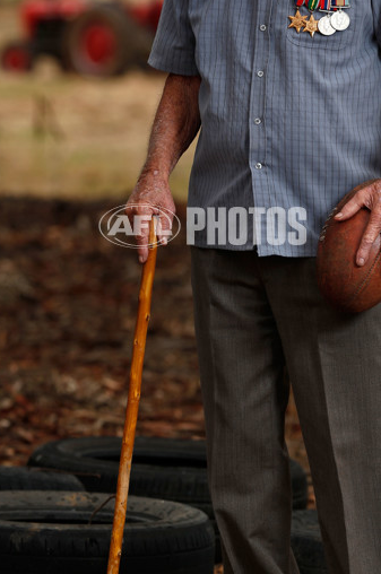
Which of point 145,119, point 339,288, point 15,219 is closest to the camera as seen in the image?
point 339,288

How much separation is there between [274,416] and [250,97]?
0.83 metres

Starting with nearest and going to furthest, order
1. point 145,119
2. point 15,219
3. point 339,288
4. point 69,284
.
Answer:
1. point 339,288
2. point 69,284
3. point 15,219
4. point 145,119

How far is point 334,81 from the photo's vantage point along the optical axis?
6340mm

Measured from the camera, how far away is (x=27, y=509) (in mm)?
8411

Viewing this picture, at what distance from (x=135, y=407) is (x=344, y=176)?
2.53ft

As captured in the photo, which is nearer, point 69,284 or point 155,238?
point 155,238

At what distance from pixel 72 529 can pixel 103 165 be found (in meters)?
21.8

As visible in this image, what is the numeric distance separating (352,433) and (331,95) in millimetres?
806

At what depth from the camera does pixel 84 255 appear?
21.0 m

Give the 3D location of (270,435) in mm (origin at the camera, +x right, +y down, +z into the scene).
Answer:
(201, 372, 6720)

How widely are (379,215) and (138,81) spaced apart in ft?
95.3

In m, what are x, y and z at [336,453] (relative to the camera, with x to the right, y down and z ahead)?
(0.35, 0.40, 6.39)

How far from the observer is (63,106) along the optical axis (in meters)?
33.1

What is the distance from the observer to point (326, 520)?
6572 millimetres

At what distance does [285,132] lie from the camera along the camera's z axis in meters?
6.38

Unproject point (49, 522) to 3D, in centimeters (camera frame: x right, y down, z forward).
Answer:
(-44, 74, 847)

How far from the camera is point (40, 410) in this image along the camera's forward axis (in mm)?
13115

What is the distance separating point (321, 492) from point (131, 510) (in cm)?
199

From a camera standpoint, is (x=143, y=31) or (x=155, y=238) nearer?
(x=155, y=238)

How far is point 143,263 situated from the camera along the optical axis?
6.74 meters

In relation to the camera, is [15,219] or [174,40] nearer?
[174,40]

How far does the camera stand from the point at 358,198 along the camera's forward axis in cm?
610
